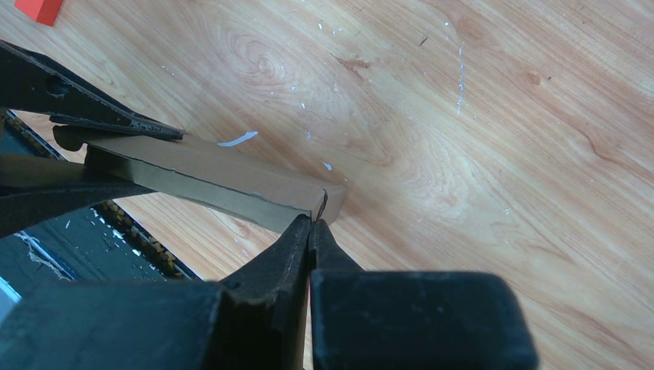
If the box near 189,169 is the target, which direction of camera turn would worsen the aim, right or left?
right
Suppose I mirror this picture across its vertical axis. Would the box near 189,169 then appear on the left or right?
right
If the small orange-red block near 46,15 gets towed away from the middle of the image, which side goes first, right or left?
left
